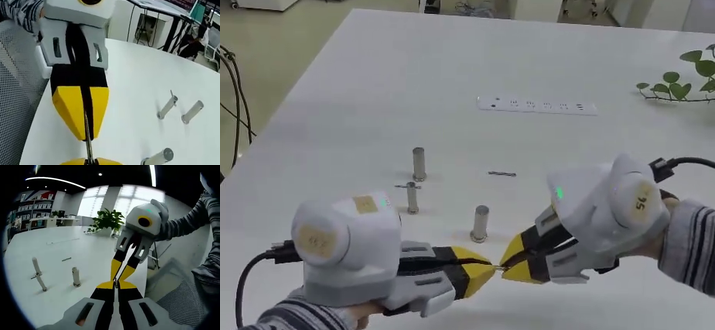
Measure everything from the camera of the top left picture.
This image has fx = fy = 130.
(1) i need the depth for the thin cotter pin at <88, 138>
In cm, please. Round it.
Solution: 11 cm
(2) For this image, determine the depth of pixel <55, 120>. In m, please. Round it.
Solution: 0.22 m
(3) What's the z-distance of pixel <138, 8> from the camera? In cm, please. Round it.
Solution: 169 cm
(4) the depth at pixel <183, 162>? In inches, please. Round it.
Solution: 8 in
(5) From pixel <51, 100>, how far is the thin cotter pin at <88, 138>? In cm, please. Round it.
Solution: 18 cm
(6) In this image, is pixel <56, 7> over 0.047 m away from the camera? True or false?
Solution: true
